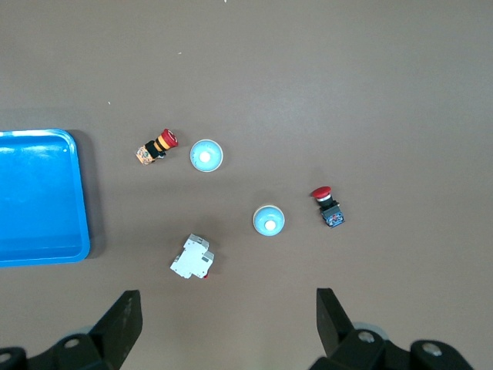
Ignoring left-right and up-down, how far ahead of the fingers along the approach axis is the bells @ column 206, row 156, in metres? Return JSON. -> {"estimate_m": 0.406}
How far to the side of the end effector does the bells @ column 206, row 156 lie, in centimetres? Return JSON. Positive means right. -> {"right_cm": -6.3}
